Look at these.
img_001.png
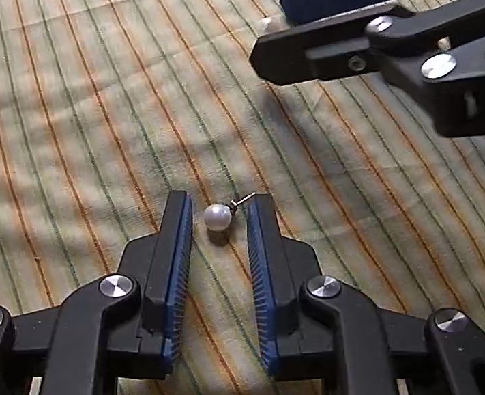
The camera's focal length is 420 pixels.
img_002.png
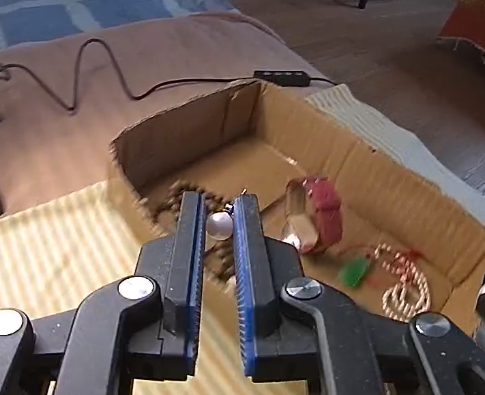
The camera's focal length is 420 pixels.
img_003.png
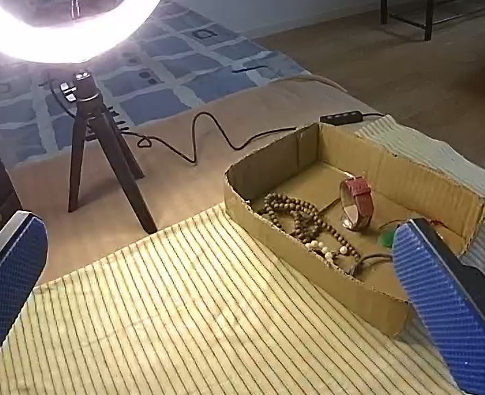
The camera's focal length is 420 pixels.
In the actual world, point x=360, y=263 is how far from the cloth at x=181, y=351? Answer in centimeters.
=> Approximately 19.9 centimetres.
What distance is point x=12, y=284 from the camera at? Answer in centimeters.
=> Approximately 9.3 centimetres.
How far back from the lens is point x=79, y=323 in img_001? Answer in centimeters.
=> Approximately 7.2 centimetres.
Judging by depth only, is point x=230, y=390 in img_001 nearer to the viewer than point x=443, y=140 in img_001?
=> Yes.
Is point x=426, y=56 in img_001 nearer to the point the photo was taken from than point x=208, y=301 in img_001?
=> Yes.
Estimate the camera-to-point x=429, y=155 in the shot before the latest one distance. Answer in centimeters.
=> Approximately 45.1 centimetres.
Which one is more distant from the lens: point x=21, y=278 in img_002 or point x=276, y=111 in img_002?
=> Point x=276, y=111 in img_002.
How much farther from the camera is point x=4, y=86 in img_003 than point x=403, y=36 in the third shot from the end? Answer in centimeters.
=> 85.3 centimetres.
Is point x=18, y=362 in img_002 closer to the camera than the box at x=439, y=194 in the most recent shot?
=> Yes.
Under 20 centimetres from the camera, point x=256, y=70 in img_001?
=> Yes.
